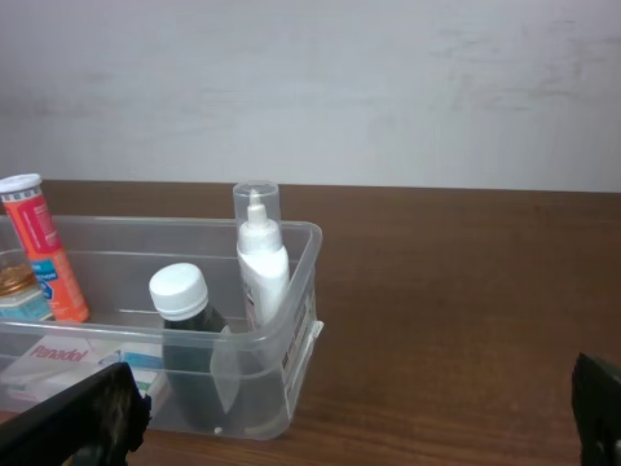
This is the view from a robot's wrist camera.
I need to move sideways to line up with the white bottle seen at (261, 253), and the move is 5.1 cm to the left.
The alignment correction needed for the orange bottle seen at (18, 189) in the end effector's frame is 25.4 cm to the left and 3.5 cm down.
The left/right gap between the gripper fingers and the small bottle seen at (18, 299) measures 28.5 cm to the left.
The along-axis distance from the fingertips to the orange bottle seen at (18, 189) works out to 23.9 cm.
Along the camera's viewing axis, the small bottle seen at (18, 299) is 36.8 cm out.
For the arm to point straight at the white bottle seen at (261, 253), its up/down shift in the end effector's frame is 5.7 cm down.
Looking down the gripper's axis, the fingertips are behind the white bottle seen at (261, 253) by 17.5 cm.
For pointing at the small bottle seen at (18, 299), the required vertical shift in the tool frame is down.
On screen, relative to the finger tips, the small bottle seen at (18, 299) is higher.
